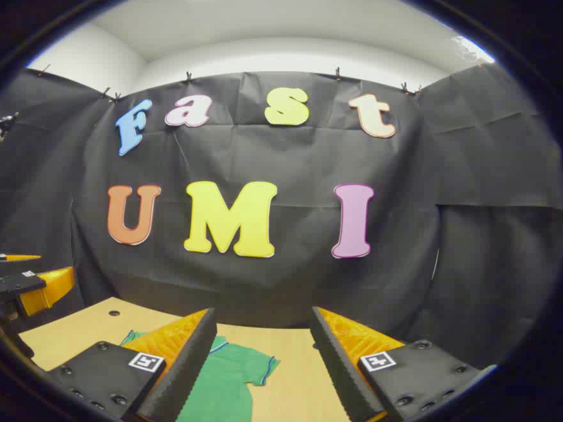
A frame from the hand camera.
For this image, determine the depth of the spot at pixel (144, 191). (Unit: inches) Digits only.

29.8

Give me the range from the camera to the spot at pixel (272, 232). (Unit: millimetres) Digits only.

749

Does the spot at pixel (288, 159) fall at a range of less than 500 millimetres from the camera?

no

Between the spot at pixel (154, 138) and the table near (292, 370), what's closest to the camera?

table near (292, 370)

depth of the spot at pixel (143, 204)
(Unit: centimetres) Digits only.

74.9

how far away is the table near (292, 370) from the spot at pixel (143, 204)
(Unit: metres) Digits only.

0.927

